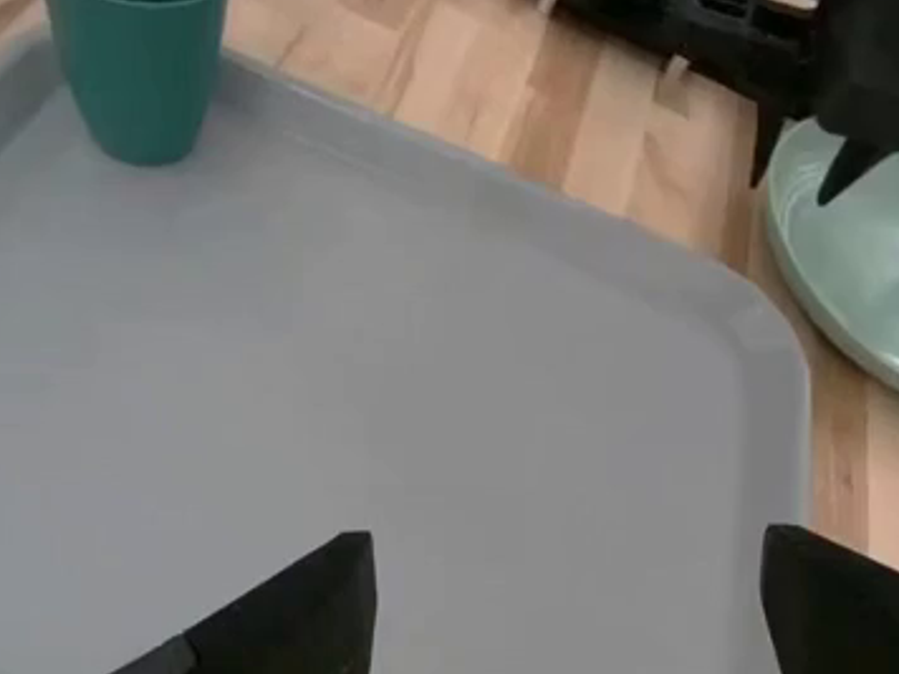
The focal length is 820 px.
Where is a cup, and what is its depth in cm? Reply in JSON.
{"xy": [135, 8], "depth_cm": 32.7}
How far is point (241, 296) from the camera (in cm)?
39.3
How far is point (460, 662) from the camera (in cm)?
34.5
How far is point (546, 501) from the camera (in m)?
0.40
